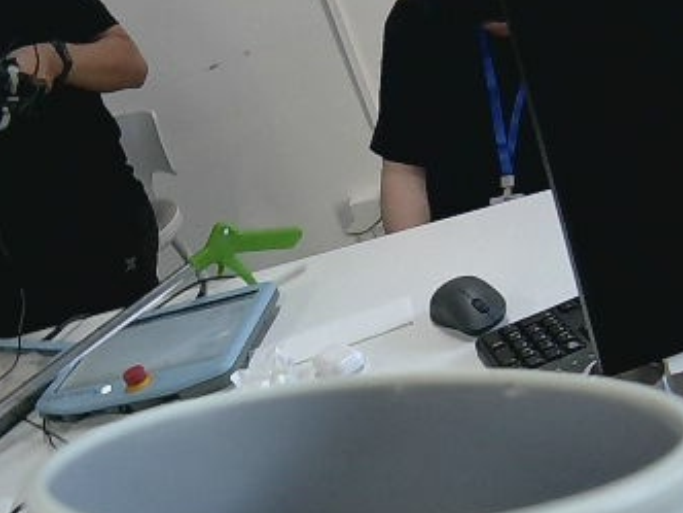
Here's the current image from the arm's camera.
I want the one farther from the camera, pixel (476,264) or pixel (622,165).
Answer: pixel (476,264)
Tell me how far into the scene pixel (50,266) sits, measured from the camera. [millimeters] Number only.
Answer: 1780
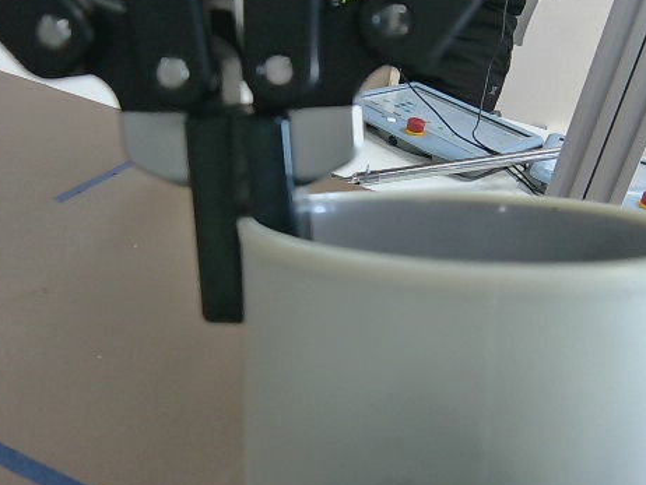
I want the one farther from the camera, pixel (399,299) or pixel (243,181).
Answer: pixel (243,181)
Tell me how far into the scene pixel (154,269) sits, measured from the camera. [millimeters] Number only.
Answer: 482
